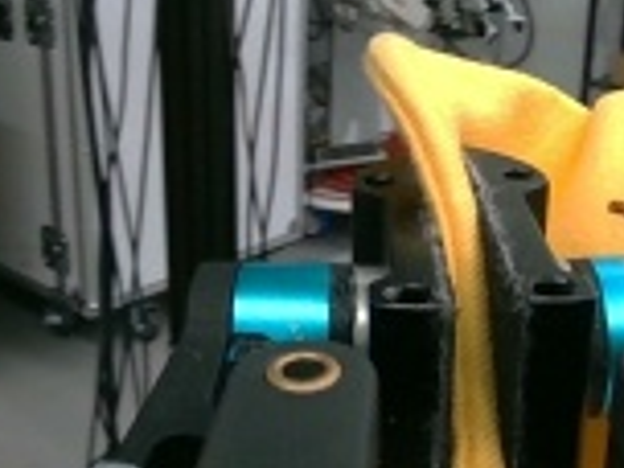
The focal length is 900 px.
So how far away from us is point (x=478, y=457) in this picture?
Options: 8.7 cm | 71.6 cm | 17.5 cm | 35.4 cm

8.7 cm

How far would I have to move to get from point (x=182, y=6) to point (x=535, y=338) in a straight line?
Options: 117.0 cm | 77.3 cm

117.0 cm

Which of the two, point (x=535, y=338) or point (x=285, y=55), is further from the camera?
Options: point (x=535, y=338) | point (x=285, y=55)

point (x=285, y=55)

